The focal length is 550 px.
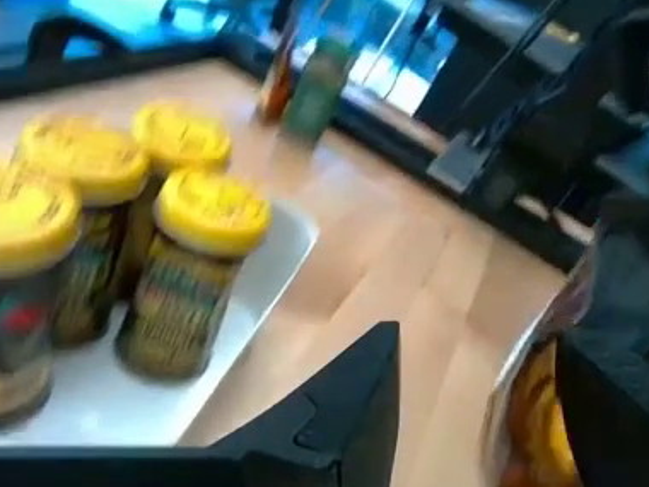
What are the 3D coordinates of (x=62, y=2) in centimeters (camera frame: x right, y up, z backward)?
(-117.8, 109.9, -275.5)

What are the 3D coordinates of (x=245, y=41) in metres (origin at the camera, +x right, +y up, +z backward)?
(-0.094, 0.247, -0.706)

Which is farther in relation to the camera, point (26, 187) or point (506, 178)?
point (506, 178)

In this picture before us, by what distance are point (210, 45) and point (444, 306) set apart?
0.414 meters

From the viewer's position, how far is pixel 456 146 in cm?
72.0

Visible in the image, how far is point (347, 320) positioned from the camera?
1.325 ft

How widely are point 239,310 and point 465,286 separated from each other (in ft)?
0.748

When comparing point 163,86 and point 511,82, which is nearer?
point 163,86

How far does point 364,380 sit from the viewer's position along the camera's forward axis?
7.8cm

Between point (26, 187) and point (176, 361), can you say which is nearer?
point (26, 187)

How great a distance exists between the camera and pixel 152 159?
0.905 feet

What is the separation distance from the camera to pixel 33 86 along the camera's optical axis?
1.535 feet

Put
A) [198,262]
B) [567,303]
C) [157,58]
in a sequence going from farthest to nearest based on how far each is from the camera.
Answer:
[157,58] → [198,262] → [567,303]

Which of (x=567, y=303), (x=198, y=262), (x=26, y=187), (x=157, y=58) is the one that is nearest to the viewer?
(x=567, y=303)

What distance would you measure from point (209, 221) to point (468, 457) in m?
0.225

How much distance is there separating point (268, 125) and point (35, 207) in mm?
403

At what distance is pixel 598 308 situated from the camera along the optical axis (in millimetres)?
147

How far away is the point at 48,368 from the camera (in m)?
0.258

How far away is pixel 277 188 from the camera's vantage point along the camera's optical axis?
1.661 feet

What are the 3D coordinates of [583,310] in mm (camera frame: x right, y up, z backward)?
(74, -19, -149)

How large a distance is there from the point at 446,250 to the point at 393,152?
0.154 m

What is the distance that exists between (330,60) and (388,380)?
1.659 ft

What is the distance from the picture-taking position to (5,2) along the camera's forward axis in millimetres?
2547
